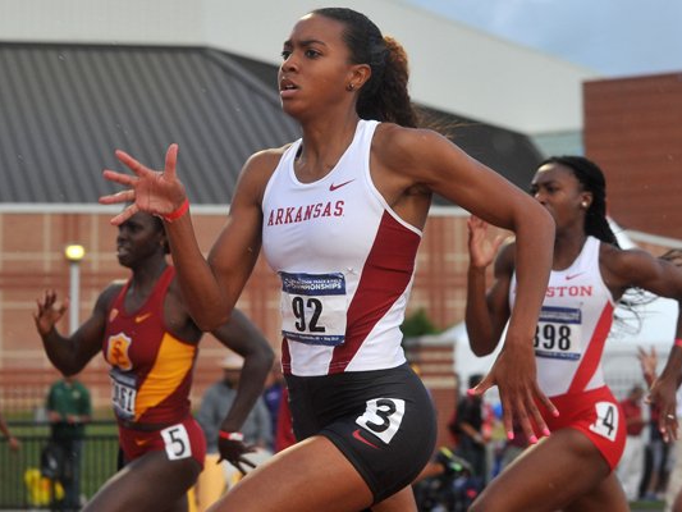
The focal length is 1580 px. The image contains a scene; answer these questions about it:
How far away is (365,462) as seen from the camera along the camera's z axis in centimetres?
480

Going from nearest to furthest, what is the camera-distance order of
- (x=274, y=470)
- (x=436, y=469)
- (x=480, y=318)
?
(x=274, y=470)
(x=480, y=318)
(x=436, y=469)

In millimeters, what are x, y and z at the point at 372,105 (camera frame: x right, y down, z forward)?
(114, -536, 5641)

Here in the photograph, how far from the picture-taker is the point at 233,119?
46715mm

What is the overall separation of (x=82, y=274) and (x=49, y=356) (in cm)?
3384

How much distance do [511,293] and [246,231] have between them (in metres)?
2.35

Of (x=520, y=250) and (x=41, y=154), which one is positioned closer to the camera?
(x=520, y=250)

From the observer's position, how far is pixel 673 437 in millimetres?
7811

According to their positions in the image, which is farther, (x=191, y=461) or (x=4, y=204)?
(x=4, y=204)

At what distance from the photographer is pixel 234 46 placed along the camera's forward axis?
5368 cm

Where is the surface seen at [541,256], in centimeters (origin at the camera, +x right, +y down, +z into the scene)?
(63, 0, 500)

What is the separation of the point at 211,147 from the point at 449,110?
17.8m

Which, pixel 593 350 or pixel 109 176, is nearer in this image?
pixel 109 176

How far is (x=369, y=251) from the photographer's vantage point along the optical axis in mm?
5020

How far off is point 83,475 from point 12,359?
2434 centimetres

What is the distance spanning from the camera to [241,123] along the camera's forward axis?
4643cm

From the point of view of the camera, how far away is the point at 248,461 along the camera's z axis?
7.31 meters

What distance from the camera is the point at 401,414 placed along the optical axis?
494cm

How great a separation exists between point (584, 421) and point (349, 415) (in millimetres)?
2340

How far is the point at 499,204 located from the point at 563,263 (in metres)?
2.59

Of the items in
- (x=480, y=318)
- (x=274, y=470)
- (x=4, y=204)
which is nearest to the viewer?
(x=274, y=470)

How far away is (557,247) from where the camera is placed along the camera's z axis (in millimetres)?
7646

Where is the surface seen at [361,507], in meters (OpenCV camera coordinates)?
(0.06, 0.77, 4.82)
